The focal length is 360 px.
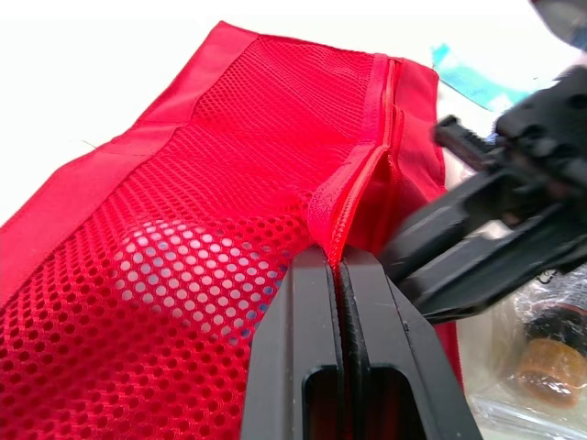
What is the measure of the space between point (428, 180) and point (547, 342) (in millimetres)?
87

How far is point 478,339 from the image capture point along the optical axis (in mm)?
152

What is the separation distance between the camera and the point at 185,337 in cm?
10.2

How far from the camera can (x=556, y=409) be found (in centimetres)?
13.6

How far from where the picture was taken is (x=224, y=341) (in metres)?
0.10

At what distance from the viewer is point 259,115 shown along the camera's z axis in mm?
193

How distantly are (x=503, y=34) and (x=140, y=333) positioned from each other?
46.1cm

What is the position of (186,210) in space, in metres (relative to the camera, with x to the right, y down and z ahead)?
(-0.038, -0.004, 0.129)

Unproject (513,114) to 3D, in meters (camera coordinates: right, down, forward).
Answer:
(0.081, -0.039, 0.132)

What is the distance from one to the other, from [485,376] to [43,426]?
14.9 centimetres

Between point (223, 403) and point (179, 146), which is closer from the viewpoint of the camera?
point (223, 403)

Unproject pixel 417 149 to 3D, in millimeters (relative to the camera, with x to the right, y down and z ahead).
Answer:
(65, -37, 189)

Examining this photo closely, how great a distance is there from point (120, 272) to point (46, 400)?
0.121ft

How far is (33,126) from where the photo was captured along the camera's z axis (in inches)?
8.20

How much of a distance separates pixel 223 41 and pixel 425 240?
0.759 ft

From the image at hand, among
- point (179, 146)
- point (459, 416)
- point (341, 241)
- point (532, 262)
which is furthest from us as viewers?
point (179, 146)

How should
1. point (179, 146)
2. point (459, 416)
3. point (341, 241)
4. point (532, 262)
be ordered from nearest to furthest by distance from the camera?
point (459, 416), point (341, 241), point (532, 262), point (179, 146)

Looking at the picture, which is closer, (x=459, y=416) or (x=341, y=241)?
(x=459, y=416)

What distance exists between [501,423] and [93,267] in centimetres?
15.2

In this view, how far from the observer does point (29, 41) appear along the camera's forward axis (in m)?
0.28

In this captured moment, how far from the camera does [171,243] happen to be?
0.386 feet

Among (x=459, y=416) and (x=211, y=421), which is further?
(x=211, y=421)

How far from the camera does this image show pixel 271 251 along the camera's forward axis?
0.381ft
